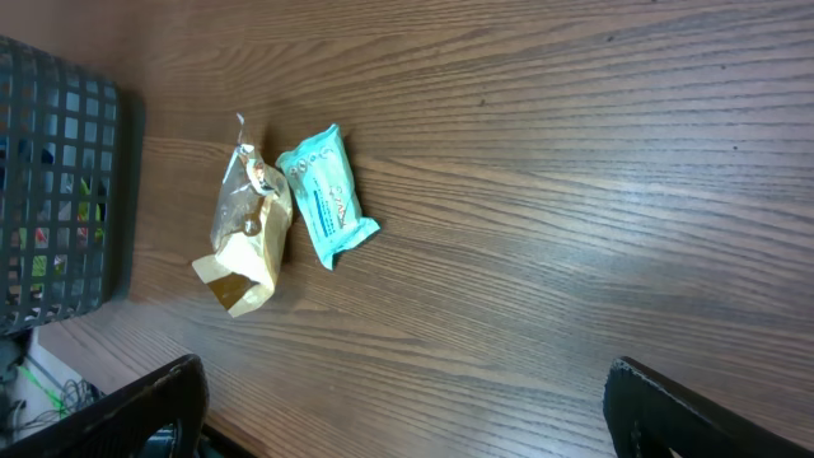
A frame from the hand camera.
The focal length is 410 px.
1. Do we move right or left to line up with the brown packet @ (238,271)?
Left, as far as I can tell.
2. What forward distance along the approach axis separates the fingertips from the teal packet @ (314,166) (centimetres)?
32.5cm or so.
3. After going 44cm forward, am I still short of the brown packet @ (238,271)? Answer yes or no.
no
4. Is the gripper pointing at the teal packet @ (314,166) tightly enough, meaning within 4cm? Answer yes or no.
no
